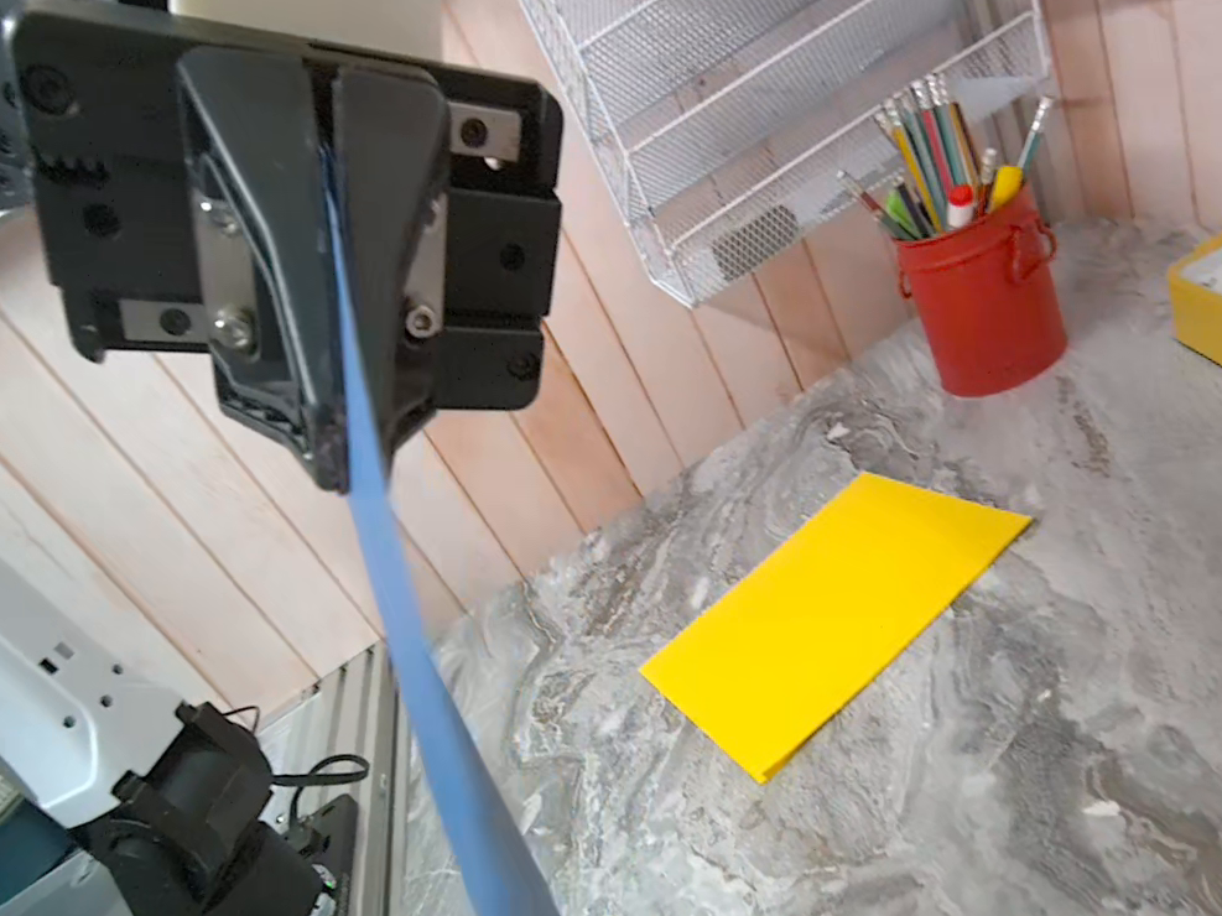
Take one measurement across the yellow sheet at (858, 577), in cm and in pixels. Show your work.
Physical size ≈ 20.6 cm
Edges: (701, 727), (945, 495)
Size in pixels = √((945 - 701)² + (727 - 495)²) = 337 px
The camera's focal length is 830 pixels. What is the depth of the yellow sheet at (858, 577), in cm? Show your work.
Distance from the camera = focal length · physical size / size in pixels = 830 · 20.6 / 337 = 50.7 cm
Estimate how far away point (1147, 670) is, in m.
0.364
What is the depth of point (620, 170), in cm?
62.8
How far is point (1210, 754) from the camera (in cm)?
32.1
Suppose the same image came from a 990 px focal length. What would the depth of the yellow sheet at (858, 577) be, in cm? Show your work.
Distance from the camera = focal length · physical size / size in pixels = 990 · 20.6 / 337 = 60.5 cm
